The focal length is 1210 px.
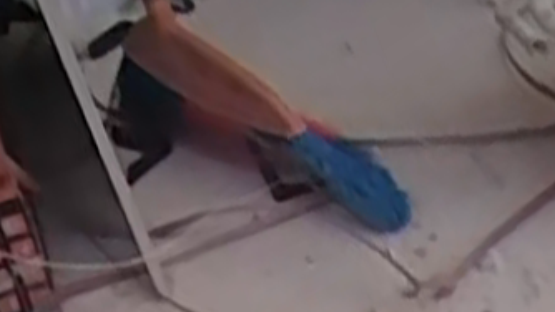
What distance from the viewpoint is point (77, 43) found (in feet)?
5.134

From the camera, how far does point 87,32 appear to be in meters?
1.540

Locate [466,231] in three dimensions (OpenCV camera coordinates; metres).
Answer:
(0.160, 0.064, 1.018)

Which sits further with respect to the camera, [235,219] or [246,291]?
[235,219]

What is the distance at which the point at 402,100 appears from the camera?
5.063ft

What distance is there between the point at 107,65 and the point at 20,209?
453 millimetres

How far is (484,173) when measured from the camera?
3.611ft

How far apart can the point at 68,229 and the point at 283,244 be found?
0.182 metres

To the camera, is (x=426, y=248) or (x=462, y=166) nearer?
(x=426, y=248)

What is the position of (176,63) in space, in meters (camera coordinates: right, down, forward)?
(-0.085, -0.078, 1.032)

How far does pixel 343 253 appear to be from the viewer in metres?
1.022

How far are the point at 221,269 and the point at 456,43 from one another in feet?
2.326

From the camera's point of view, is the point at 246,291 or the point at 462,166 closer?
the point at 246,291

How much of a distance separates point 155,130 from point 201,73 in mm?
237

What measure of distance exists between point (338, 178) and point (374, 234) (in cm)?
6.0

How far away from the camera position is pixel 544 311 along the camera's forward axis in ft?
3.000

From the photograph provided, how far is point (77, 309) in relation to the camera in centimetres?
100.6

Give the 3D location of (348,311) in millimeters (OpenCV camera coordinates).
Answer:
(55, 121, 941)

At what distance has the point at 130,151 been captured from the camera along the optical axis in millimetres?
1240

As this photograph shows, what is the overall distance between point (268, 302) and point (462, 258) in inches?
6.38

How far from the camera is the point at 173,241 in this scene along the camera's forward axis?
1.074 meters
